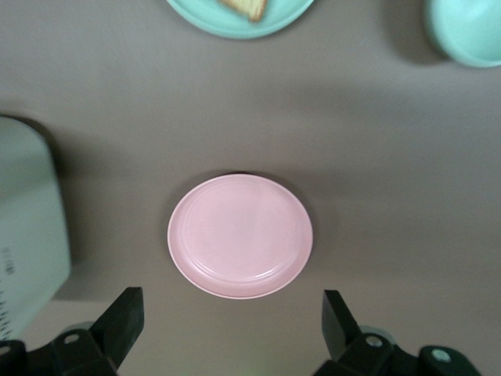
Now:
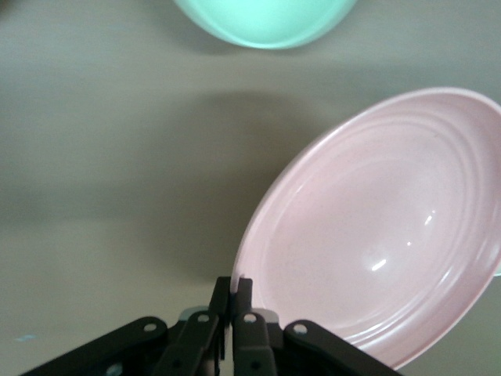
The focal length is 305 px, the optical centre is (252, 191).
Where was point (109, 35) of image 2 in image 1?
[356, 46]
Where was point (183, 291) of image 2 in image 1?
[344, 241]
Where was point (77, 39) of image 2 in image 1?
[335, 47]
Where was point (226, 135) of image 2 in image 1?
[412, 124]
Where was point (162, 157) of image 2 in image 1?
[363, 135]
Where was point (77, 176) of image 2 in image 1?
[301, 142]
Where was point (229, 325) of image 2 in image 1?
on the gripper
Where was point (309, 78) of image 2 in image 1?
[484, 88]
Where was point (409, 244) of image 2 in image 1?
out of view
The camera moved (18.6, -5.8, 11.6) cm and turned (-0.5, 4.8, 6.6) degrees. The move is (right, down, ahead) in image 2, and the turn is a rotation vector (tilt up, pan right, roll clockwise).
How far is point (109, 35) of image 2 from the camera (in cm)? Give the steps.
In image 1: (356, 46)
Lens distortion: small
Corrected for the turn = (356, 46) rotated by (0.5, -4.8, -6.6) degrees = (312, 37)
Disparity in x = 312 - 109 = 203 px
Pixels from centre = 312 - 252 = 60 px
Depth = (focal length * move right - pixels from centre * move ahead) / disparity = (305 * 18.6 - 60 * 11.6) / 203 = (5673 - 696) / 203 = 4977 / 203 = 24.5 cm
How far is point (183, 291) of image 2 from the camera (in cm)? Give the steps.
In image 1: (344, 241)
Lens distortion: small
Corrected for the turn = (344, 241) rotated by (0.5, -4.8, -6.6) degrees = (322, 228)
Disparity in x = 322 - 183 = 139 px
Pixels from centre = 322 - 252 = 70 px
Depth = (focal length * move right - pixels from centre * move ahead) / disparity = (305 * 18.6 - 70 * 11.6) / 139 = (5673 - 812) / 139 = 4861 / 139 = 35.0 cm
